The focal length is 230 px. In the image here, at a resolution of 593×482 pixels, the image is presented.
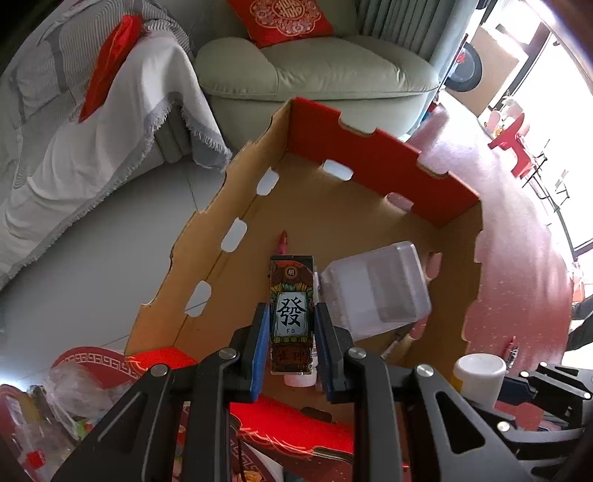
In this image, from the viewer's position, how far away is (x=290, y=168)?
272 millimetres

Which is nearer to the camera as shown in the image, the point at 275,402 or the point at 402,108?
the point at 275,402

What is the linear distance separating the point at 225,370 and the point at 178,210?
865mm

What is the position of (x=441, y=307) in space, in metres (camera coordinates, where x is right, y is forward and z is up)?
(0.172, 0.216, -0.062)

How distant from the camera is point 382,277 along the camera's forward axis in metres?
0.169

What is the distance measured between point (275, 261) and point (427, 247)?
0.226 m

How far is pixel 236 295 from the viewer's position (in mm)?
223

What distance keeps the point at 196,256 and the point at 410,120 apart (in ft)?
3.643

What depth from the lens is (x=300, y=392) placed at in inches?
7.79

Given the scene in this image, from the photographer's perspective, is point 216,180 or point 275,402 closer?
point 275,402

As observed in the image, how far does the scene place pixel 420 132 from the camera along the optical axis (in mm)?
340

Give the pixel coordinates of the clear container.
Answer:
[374, 289]

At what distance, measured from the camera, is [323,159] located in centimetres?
26.3

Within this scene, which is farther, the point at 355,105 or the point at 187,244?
the point at 355,105

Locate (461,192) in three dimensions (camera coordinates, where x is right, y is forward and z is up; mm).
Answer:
(188, 195, 66)

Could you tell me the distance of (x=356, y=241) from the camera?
25.2cm

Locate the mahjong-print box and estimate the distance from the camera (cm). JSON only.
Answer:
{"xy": [291, 315], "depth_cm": 11.9}

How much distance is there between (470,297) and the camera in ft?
0.574

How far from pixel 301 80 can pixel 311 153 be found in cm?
49.1
